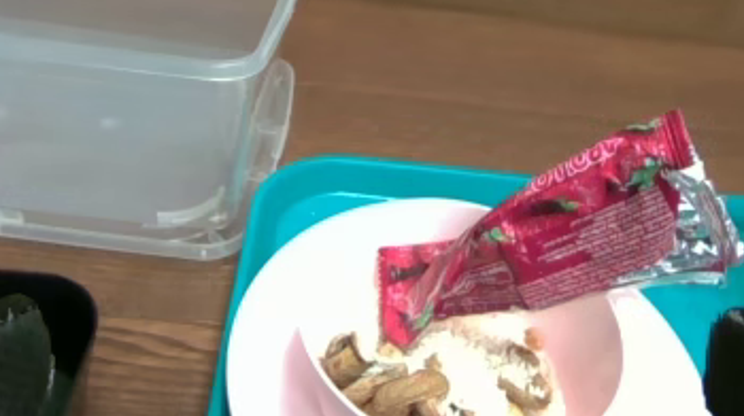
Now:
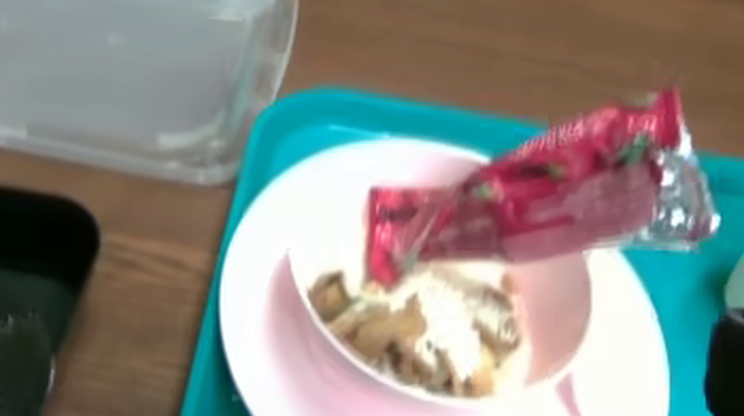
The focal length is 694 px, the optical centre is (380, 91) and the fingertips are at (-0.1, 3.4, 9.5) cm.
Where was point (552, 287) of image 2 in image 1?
[577, 334]
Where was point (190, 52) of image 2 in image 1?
[185, 120]
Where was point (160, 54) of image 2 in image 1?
[155, 125]
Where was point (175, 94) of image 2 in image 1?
[172, 169]
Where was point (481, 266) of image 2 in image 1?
[501, 319]
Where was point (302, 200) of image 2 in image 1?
[309, 267]
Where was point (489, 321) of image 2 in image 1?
[516, 378]
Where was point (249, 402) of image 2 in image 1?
out of view
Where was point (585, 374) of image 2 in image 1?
out of view
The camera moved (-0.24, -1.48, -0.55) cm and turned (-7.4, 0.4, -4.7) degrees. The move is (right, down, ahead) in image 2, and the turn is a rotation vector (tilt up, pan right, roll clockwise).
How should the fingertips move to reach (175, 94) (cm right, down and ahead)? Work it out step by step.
Same point in image 1: (172, 169)
Lens distortion: small
Corrected for the turn = (172, 169) rotated by (7.4, -0.4, 4.7) degrees = (166, 62)
Parallax in y = 62 - 94 = -32 px
Pixels from centre = 62 - 91 = -29 px
Depth = (focal length × move down - pixels from centre × move ahead) / parallax = (694 × (-1.48) - (-29) × (-0.55)) / (-32) = (-1027.12 - 15.95) / (-32) = -1043.07 / (-32) = 32.6 cm
Right of the camera = (x - centre x) × depth / focal length = (175 - 380) × 32.6 / 694 = -9.6 cm
Down from the camera = (y - centre y) × depth / focal length = (94 - 91) × 32.6 / 694 = 0.1 cm
From the fingertips = (right, down, depth) - fingertips = (-9.6, 0.1, 32.6) - (-0.1, 3.4, 9.5) = (-9.5, -3.3, 23.1) cm
Between the fingers? no
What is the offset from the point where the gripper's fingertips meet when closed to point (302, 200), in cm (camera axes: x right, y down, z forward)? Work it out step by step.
Same point in image 1: (309, 267)
Lens distortion: small
Corrected for the turn = (309, 267) rotated by (7.4, -0.4, 4.7) degrees = (296, 168)
Parallax in y = 168 - 200 = -32 px
Pixels from centre = 168 - 91 = 77 px
Depth = (focal length × move down - pixels from centre × move ahead) / parallax = (694 × (-1.48) - 77 × (-0.55)) / (-32) = (-1027.12 - (-42.35)) / (-32) = -984.77 / (-32) = 30.8 cm
Right of the camera = (x - centre x) × depth / focal length = (302 - 380) × 30.8 / 694 = -3.5 cm
Down from the camera = (y - centre y) × depth / focal length = (200 - 91) × 30.8 / 694 = 4.8 cm
From the fingertips = (right, down, depth) - fingertips = (-3.5, 4.8, 30.8) - (-0.1, 3.4, 9.5) = (-3.4, 1.4, 21.3) cm
Between the fingers? no
